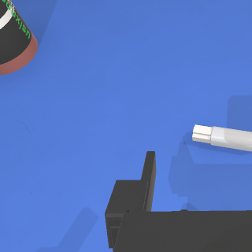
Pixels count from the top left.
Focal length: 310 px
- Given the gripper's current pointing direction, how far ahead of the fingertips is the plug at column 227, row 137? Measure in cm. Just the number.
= 6.5
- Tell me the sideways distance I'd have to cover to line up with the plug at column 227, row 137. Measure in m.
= right: 0.019
